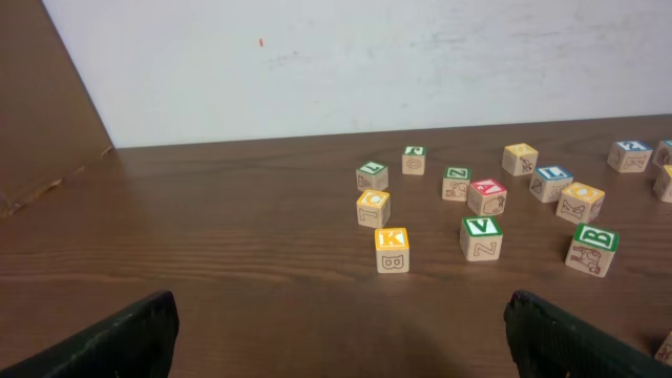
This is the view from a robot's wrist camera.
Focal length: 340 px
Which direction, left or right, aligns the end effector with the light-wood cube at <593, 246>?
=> For the light-wood cube at <593, 246>, it's right.
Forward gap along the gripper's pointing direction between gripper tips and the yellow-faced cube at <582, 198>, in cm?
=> The yellow-faced cube at <582, 198> is 22.9 cm ahead.
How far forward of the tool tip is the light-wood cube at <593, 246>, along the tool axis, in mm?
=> 162 mm more.
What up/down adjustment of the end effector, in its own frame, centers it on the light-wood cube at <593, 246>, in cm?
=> You'd move 9.4 cm down.
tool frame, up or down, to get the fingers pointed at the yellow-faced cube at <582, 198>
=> It's down in the gripper's frame.
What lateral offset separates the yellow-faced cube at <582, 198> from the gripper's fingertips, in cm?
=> That's 24.3 cm to the right.
